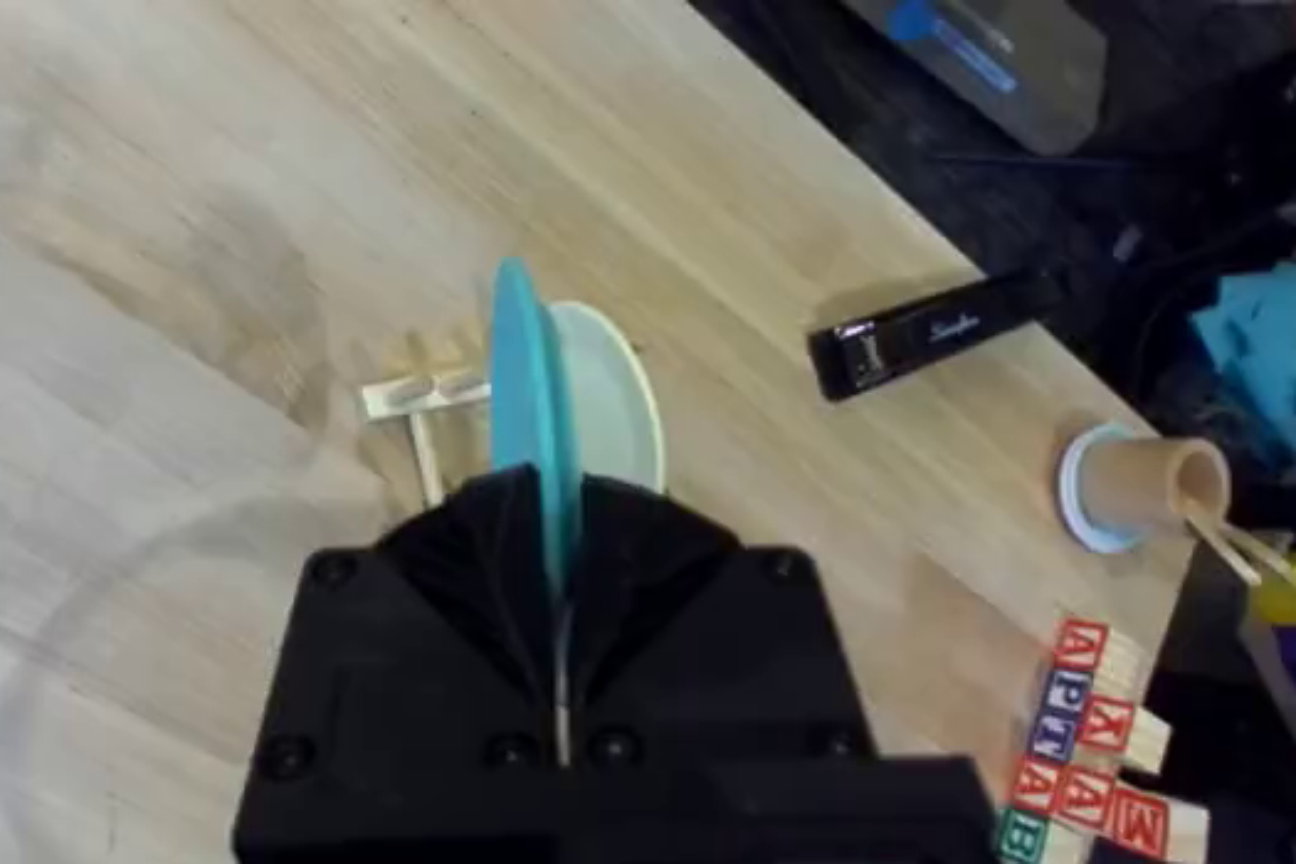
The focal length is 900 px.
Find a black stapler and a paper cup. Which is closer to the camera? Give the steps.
Black stapler: at (949, 327), depth ≈ 47.7 cm
Paper cup: at (1146, 482), depth ≈ 53.2 cm
Depths: 47.7 < 53.2
Closer: black stapler
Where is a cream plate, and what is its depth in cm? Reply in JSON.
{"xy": [615, 408], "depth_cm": 36.0}
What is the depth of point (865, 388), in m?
0.512
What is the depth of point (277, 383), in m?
0.403
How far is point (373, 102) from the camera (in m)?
0.430
